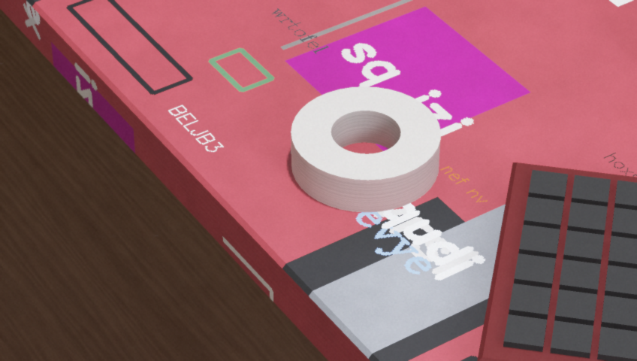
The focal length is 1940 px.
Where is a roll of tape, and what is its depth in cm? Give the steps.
Pixel: (365, 172)
Edge pixels: (291, 145), (439, 153)
Span in the image = √((439 - 291)² + (153 - 145)²) = 148 px
Real span ≈ 6.7 cm
Depth = focal length · real span / span in the image = 1940 · 6.7 / 148 = 87.8 cm
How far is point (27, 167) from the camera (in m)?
2.31
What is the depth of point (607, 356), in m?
0.78
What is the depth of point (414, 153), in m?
0.87
